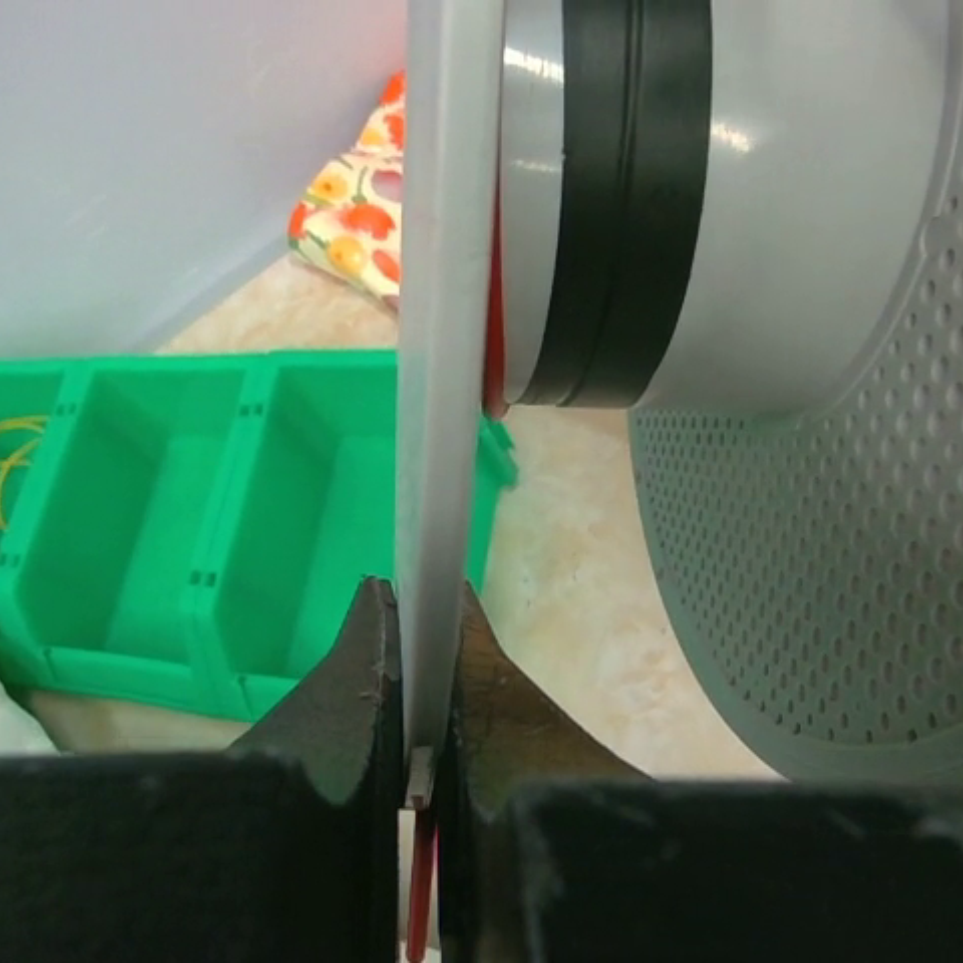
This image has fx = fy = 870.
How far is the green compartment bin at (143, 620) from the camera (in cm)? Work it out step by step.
True size: about 18.2 cm
Edges: (135, 358), (135, 699)
Apparent size = 699 - 358 = 341 px
Depth = focal length * true size / apparent size = 870 * 18.2 / 341 = 46.4 cm
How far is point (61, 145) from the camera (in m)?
0.50
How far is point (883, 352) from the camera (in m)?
0.11
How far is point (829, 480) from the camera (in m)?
0.12
